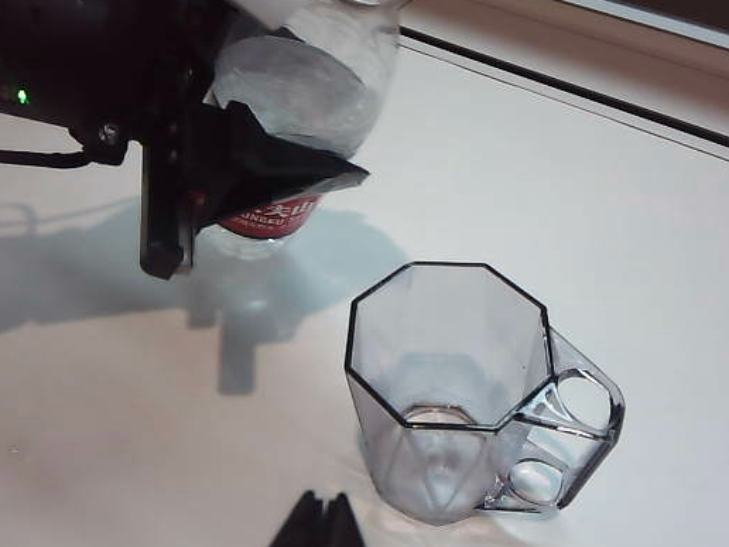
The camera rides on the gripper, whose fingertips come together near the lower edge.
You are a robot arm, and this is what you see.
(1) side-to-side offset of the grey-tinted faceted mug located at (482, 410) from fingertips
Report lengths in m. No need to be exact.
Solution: 0.05 metres right
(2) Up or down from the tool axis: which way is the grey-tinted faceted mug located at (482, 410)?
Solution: down
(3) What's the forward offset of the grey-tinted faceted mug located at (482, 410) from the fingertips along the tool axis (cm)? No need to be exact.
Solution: 18 centimetres
